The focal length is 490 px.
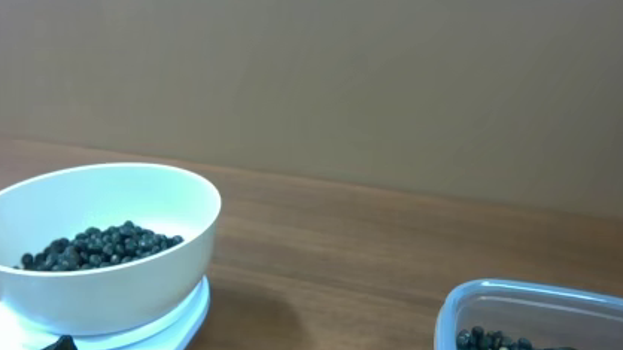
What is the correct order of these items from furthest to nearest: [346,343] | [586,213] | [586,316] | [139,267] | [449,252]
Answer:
[586,213] → [449,252] → [346,343] → [586,316] → [139,267]

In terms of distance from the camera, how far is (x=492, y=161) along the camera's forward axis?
589 millimetres

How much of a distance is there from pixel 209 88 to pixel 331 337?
0.398m

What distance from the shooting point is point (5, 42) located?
27.91 inches

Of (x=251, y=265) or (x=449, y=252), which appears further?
(x=449, y=252)

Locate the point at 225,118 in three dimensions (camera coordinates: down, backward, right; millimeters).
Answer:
(-76, -662, -116)

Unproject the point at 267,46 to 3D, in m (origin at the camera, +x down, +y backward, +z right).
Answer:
(-0.159, -0.609, -0.054)

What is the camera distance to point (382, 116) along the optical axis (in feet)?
1.982

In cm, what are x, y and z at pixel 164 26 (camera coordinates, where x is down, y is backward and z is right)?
(-19.3, -63.5, -19.0)

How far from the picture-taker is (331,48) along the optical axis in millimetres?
589

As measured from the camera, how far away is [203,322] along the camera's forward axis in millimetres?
384

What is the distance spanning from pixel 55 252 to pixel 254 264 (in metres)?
0.172

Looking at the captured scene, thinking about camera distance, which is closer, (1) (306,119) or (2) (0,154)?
(1) (306,119)

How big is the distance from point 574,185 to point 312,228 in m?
0.320

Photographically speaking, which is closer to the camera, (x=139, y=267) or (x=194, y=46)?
(x=139, y=267)

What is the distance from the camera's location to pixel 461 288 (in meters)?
0.316

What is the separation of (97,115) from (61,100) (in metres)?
0.061

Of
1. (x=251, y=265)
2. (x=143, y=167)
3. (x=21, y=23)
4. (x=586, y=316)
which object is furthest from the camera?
(x=21, y=23)

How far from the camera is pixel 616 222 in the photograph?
568mm

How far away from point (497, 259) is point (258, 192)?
11.45 inches

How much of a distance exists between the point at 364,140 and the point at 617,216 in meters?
0.319

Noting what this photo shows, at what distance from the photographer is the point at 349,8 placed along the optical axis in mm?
567

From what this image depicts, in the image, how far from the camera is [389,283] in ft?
1.451
